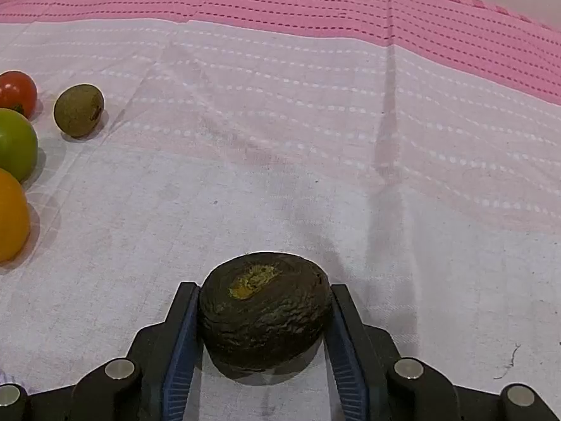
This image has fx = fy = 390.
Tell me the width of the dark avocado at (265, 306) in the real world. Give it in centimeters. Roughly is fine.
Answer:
About 4 cm.
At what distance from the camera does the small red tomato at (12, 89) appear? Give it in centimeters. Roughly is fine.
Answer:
About 17 cm.
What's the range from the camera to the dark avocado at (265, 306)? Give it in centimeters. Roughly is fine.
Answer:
About 10 cm.
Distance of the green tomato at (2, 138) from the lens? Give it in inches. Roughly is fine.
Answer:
About 6 in.
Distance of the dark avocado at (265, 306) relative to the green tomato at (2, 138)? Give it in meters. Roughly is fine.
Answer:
About 0.13 m.
